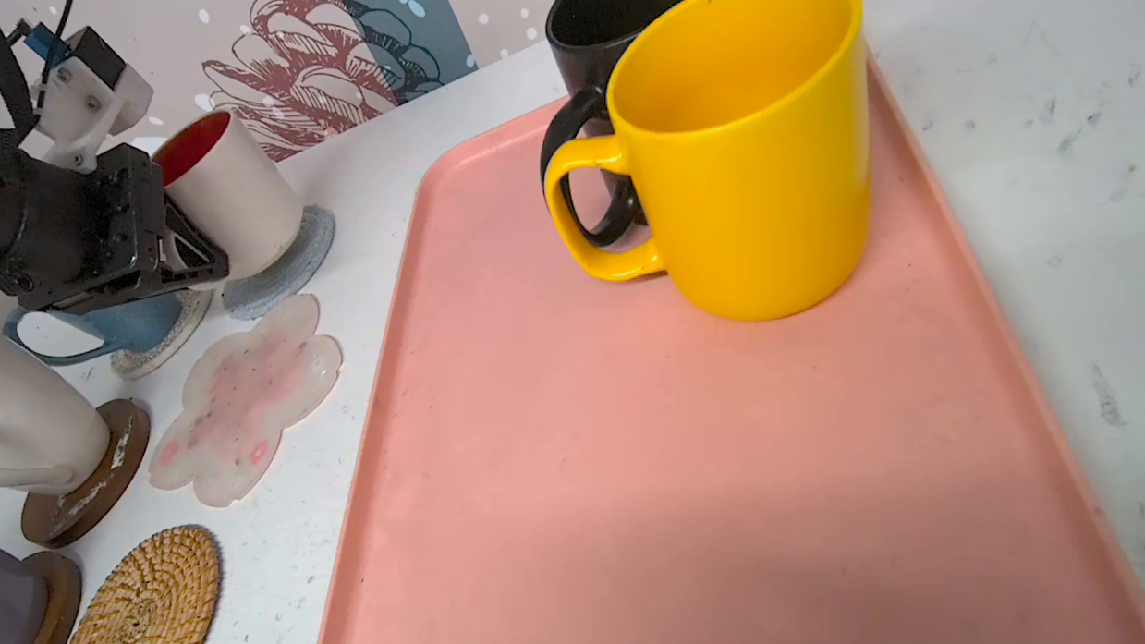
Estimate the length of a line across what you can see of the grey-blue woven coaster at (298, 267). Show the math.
Actual size ≈ 10.6 cm
Edge pixels: (233, 317), (333, 218)
Size in pixels = √((333 − 233)² + (317 − 218)²) = 141 px
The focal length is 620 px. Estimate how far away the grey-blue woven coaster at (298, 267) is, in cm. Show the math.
Depth = focal length × actual size / size in pixels = 620 × 10.6 / 141 = 46.6 cm
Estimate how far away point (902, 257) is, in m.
0.247
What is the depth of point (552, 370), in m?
0.302
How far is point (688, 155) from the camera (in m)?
0.198
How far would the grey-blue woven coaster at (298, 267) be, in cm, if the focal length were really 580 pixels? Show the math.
Depth = focal length × actual size / size in pixels = 580 × 10.6 / 141 = 43.6 cm
